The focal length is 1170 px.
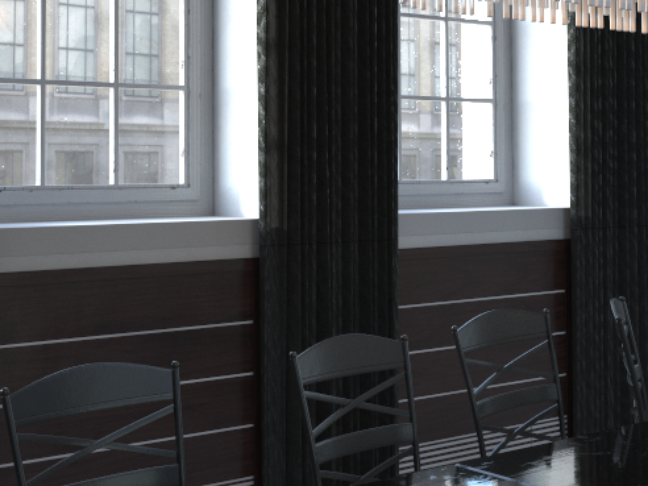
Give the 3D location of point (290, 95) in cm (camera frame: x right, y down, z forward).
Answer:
(-12, -51, 398)

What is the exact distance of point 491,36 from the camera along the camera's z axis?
16.7 feet

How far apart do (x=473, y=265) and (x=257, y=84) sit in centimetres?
122

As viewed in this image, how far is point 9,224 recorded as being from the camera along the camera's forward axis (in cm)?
373

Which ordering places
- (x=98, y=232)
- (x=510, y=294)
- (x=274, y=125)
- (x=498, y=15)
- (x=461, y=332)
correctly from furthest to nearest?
(x=498, y=15) > (x=510, y=294) > (x=274, y=125) > (x=98, y=232) > (x=461, y=332)

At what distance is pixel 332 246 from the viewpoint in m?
4.10

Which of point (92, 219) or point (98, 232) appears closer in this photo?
point (98, 232)

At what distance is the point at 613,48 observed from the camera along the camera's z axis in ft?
16.3

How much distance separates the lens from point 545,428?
4.88m

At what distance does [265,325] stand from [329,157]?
62 cm

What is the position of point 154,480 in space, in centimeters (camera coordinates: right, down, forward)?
(-37, 52, 267)

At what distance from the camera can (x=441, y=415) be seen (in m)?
4.54

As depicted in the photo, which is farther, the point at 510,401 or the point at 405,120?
the point at 405,120

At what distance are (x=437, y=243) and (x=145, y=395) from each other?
2.03 metres

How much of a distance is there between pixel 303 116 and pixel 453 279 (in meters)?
0.98

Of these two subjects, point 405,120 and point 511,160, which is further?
point 511,160

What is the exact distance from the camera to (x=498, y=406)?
3473 mm

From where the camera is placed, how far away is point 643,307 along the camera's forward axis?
508cm

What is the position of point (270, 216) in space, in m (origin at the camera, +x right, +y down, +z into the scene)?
(-0.18, -0.09, 3.97)

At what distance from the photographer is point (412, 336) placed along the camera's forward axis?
444 centimetres

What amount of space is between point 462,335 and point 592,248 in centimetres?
169

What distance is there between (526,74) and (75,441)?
310cm

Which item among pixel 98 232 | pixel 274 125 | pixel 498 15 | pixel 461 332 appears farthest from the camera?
pixel 498 15
